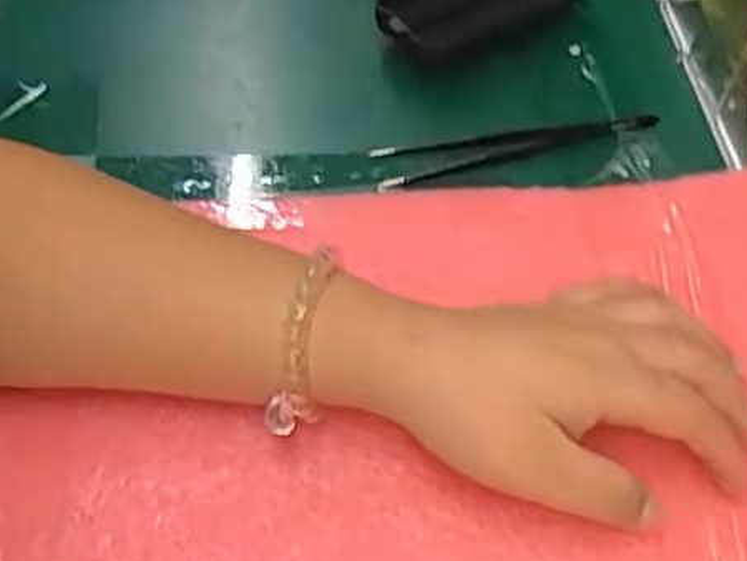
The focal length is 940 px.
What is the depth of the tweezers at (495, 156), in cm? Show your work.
Edges: (373, 160), (658, 119)
Real size across the line of sight ~ 13.2 cm
Size in pixels = sqrt((658 - 373)**2 + (160 - 119)**2) = 288 px
Depth = focal length * real size / size in pixels = 940 * 13.2 / 288 = 43.1 cm
